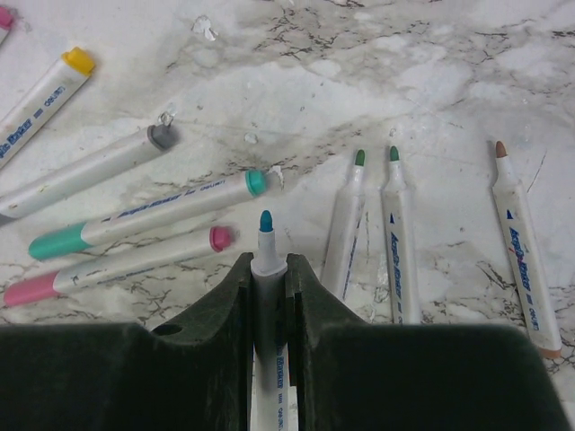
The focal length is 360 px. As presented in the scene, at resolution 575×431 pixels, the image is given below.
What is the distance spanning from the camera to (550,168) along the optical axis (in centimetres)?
16.4

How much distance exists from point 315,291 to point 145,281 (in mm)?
121

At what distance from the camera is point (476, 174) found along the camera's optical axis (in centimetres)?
16.6

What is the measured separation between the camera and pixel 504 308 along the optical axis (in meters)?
0.181

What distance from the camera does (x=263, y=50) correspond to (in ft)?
0.520

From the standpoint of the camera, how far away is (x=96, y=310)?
19.1cm

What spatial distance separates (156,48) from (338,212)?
113mm

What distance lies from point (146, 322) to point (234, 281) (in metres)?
0.109

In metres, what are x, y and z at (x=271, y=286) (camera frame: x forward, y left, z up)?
(0.115, 0.006, -0.023)

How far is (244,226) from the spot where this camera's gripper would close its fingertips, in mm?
34

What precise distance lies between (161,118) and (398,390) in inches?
6.52

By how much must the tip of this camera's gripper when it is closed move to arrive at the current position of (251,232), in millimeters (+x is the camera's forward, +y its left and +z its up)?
(28, 12, 11)

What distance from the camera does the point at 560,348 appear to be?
0.561 feet

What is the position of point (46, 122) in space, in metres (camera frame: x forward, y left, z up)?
(0.170, 0.118, 0.046)

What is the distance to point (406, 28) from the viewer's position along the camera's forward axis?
154 millimetres

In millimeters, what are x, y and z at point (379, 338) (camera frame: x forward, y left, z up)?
(34, -9, -12)

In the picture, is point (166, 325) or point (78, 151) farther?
point (78, 151)

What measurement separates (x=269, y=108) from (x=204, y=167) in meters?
0.042

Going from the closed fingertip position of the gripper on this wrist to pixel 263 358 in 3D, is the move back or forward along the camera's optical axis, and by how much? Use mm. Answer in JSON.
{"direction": "back", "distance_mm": 29}

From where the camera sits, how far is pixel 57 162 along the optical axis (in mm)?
174

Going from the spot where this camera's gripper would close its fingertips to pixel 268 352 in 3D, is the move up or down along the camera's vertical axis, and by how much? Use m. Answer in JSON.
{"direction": "down", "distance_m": 0.027}

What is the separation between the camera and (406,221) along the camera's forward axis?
16.3cm

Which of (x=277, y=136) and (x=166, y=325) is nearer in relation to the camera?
(x=166, y=325)

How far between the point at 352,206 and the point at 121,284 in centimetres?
12.7
